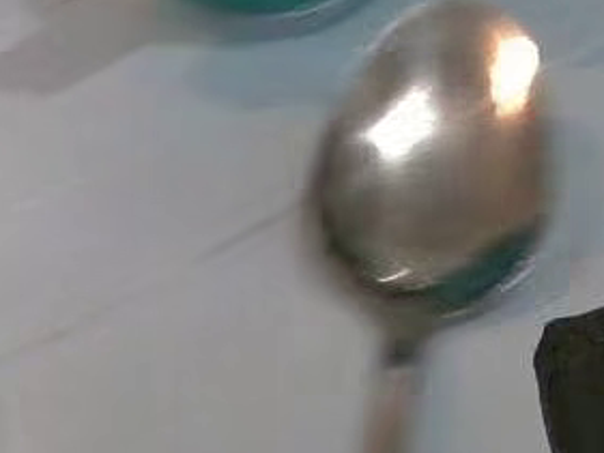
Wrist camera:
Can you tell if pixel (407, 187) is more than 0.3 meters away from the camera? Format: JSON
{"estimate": false}
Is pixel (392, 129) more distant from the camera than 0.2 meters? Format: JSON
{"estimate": false}
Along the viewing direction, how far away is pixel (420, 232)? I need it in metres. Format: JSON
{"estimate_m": 0.142}
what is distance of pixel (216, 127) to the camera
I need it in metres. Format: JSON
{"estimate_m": 0.185}
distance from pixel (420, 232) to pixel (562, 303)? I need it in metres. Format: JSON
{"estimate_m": 0.024}
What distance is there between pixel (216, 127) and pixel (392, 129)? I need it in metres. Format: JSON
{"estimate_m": 0.049}
